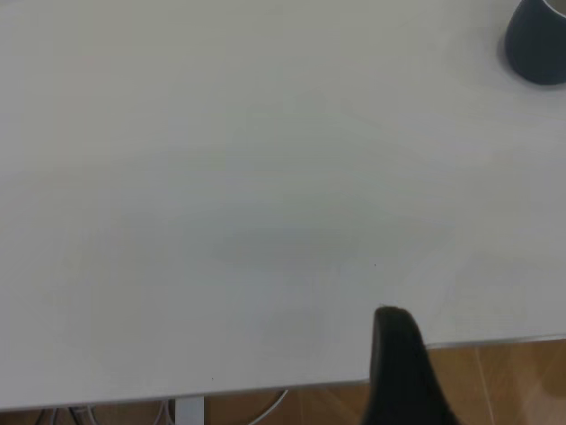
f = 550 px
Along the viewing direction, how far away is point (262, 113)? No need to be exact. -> Approximately 55 cm.
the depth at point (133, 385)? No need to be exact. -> Around 44 cm.
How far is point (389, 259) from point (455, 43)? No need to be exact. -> My estimate is 26 cm.
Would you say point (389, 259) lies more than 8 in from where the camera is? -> Yes.
